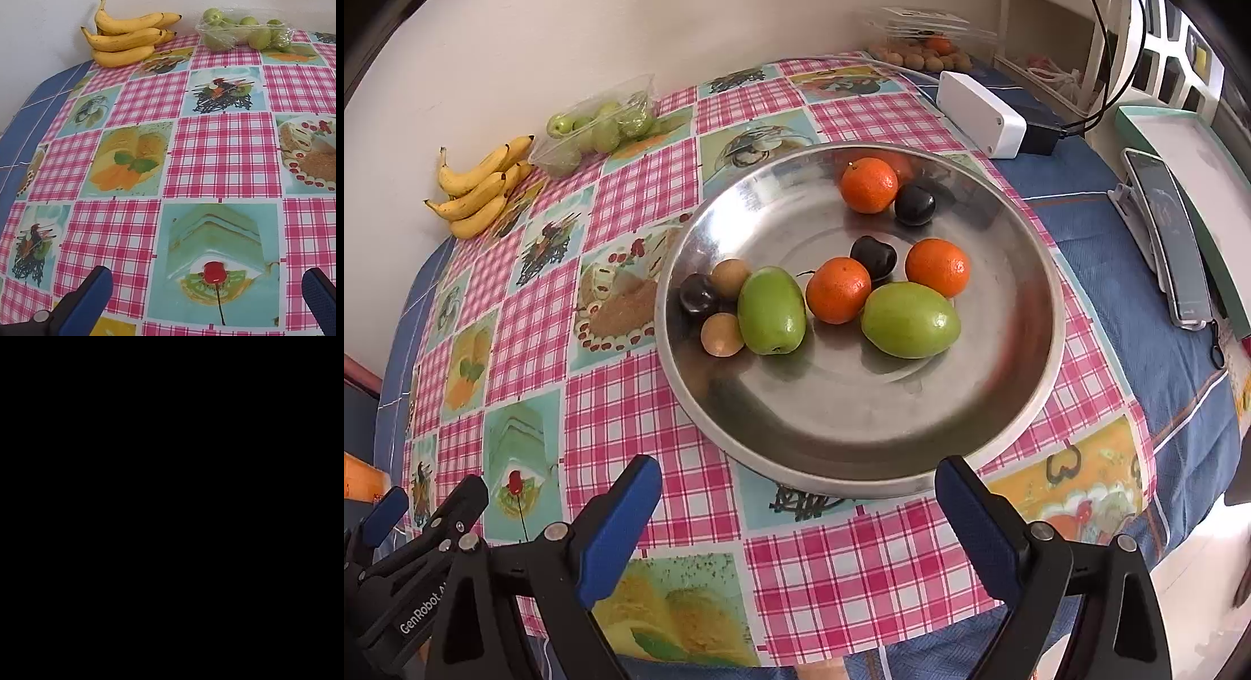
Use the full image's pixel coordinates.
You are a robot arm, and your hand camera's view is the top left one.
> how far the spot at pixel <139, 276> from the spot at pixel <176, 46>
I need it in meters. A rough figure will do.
0.47 m.
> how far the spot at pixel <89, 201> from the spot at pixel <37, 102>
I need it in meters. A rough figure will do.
0.48 m.
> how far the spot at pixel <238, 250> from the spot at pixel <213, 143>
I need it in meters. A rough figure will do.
0.13 m.
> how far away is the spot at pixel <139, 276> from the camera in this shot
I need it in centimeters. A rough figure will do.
19 cm.
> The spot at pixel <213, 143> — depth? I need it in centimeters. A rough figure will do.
26 cm.
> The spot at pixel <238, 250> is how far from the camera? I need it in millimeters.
181 mm.
